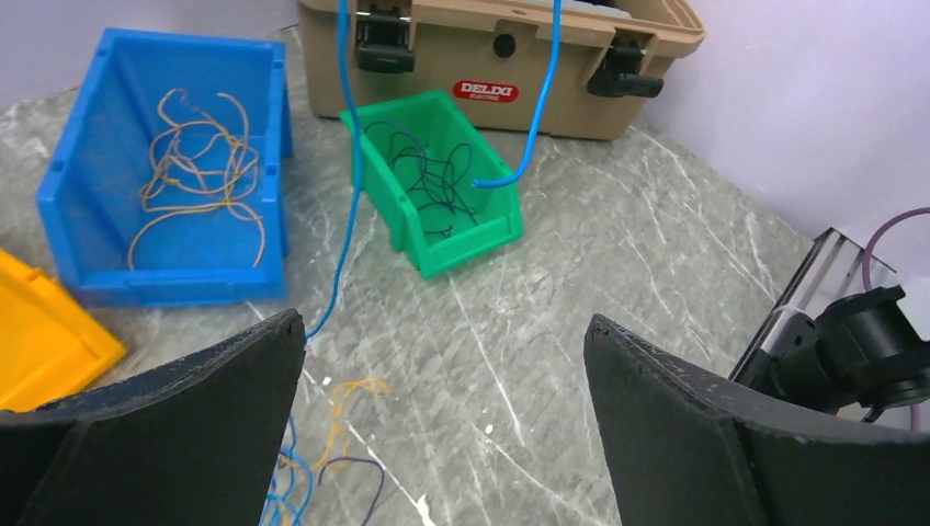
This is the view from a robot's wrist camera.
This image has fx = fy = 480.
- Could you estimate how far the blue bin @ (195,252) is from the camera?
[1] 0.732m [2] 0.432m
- 2
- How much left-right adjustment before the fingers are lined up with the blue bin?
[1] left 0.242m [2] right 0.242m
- 1
